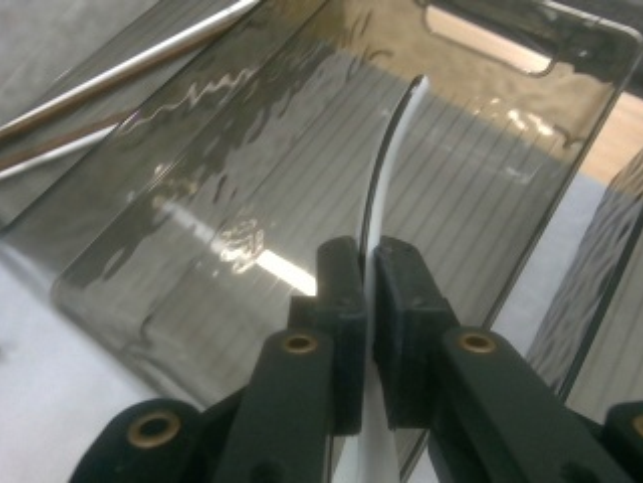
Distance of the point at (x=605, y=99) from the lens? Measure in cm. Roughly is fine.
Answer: Roughly 23cm.
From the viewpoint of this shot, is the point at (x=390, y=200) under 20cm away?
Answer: No.
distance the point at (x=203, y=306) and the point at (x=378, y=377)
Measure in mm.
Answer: Roughly 183mm.
